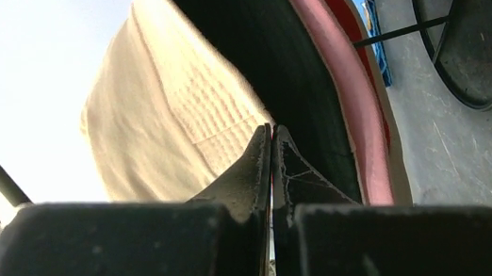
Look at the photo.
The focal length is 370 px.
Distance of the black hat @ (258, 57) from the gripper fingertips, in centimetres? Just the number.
3.7
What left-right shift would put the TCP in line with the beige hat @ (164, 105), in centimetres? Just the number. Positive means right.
-6.0
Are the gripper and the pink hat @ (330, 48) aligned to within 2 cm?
nope
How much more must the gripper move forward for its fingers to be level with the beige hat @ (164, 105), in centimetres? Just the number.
4.3
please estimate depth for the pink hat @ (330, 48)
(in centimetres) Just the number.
14.4
